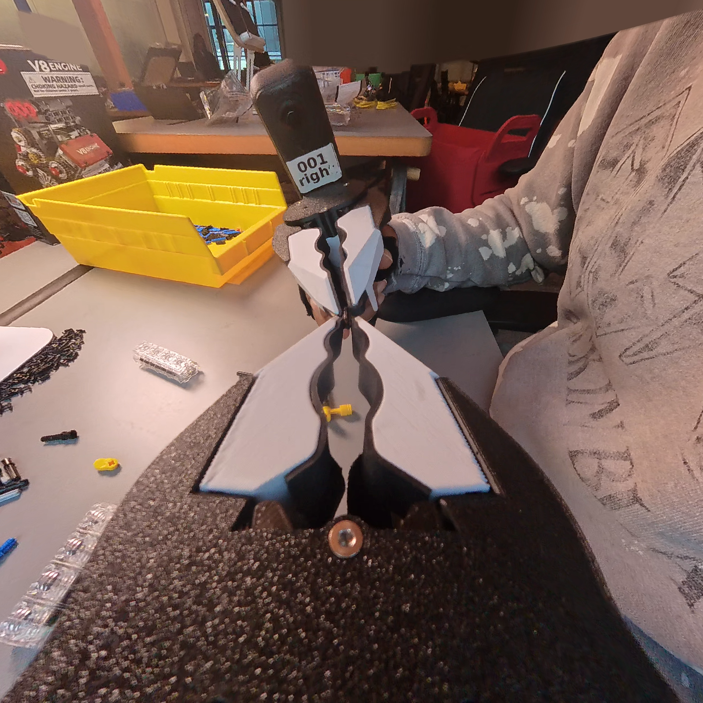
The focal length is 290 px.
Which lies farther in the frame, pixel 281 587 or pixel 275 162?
pixel 275 162

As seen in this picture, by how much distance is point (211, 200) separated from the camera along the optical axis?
1.759 ft

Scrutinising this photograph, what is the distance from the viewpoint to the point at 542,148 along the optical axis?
3.254ft

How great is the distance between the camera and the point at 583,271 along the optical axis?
0.682 ft

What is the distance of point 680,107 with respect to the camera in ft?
0.53

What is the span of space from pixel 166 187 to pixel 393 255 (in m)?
0.51

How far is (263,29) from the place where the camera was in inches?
174.43

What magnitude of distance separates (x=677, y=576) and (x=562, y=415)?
0.08m

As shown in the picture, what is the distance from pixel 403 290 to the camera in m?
0.36

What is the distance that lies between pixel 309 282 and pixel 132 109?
3.30 meters

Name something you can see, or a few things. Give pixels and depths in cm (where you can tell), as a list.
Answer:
- grey patterned sleeve (475, 243): 34.4 cm
- black peg (59, 436): 24.0 cm
- yellow bin (152, 224): 35.7 cm
- clear plastic packet (166, 359)
- small yellow pin (337, 410): 25.8 cm

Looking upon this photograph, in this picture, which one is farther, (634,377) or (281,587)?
(634,377)

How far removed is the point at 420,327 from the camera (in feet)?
1.16

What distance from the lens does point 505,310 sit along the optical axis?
1.410 ft

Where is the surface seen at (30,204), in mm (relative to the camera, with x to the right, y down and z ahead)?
(-446, -204, 410)

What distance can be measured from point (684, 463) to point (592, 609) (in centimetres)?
12.4

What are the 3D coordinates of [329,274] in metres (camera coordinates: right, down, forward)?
(-0.013, -0.044, 0.168)

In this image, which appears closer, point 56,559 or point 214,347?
point 56,559
